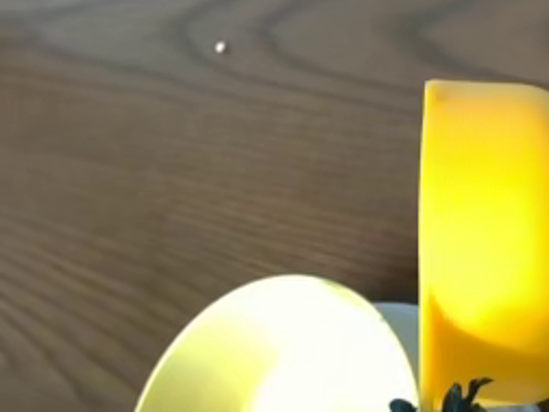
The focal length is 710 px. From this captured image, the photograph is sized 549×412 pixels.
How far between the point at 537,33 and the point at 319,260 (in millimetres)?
159

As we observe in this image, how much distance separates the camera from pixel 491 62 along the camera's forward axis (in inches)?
13.70

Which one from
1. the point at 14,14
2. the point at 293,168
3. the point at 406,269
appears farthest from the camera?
the point at 14,14

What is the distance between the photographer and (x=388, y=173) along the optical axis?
35.8cm

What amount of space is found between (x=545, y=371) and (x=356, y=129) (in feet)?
0.91

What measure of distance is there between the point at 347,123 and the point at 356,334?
0.555 ft

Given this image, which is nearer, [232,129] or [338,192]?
[338,192]

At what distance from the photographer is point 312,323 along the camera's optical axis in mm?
263

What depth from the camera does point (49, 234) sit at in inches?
19.96

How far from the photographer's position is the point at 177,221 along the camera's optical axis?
1.433 feet

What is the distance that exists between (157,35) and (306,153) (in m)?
0.20

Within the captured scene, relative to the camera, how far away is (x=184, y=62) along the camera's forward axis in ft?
1.66

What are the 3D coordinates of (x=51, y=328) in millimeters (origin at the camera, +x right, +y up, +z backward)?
(-132, -74, -462)

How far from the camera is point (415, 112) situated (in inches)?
14.33

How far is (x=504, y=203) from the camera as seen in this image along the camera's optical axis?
12.0cm

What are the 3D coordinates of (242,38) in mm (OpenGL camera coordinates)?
(-18, 110, -478)

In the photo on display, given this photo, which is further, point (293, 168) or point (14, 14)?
point (14, 14)

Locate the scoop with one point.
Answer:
(506, 243)
